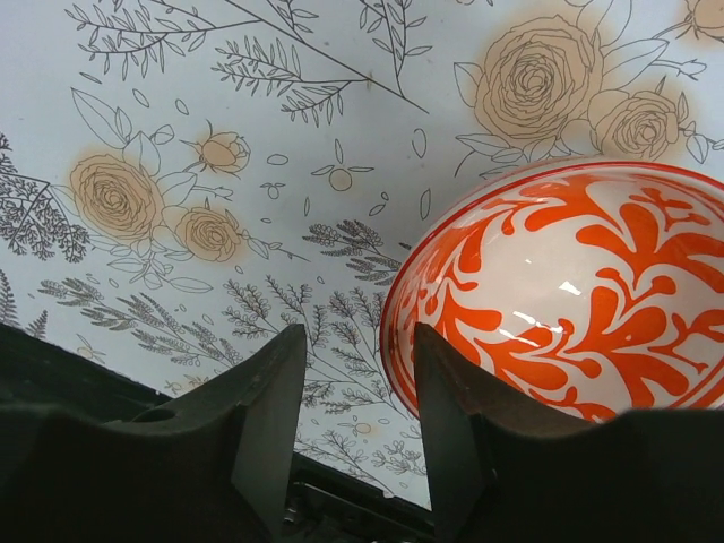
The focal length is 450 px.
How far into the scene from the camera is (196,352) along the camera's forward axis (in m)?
0.23

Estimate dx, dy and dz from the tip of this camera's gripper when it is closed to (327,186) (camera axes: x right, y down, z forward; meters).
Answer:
(-0.013, -0.055, 0.028)

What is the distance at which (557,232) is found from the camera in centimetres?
15.4

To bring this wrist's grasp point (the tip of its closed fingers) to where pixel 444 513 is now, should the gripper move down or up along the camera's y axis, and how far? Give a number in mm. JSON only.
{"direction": "down", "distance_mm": 27}

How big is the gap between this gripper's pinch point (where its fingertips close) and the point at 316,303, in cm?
6.4

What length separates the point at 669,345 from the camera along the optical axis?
15.4 centimetres

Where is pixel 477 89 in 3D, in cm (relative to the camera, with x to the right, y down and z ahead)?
(4.0, -6.4, 15.3)

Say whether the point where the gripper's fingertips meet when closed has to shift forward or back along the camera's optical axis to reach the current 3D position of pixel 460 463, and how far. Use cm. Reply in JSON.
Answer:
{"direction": "back", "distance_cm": 7.9}

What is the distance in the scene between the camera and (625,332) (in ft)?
0.53

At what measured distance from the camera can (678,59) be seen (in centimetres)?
14.2

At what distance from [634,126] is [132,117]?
184 millimetres

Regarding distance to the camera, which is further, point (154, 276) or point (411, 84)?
point (154, 276)

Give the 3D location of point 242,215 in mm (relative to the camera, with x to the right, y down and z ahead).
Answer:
(-51, -26, 188)

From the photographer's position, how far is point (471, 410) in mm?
76

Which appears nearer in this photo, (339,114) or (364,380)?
(339,114)

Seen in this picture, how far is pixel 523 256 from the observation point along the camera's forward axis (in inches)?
6.37

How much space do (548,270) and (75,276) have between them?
0.705 ft

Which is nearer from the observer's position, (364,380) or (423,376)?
(423,376)

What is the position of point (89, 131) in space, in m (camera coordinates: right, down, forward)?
(-0.108, -0.057, 0.174)

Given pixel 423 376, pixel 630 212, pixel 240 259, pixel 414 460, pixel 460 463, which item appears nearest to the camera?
pixel 460 463

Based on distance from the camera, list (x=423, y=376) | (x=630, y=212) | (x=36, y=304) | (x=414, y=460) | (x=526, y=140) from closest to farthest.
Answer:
(x=423, y=376), (x=630, y=212), (x=526, y=140), (x=36, y=304), (x=414, y=460)

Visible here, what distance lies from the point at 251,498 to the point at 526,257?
12.6cm

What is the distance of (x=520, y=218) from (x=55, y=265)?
0.21m

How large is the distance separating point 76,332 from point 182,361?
0.190ft

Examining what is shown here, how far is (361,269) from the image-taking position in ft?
0.65

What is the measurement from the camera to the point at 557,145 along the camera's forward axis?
0.16 metres

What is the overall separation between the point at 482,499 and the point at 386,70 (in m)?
0.14
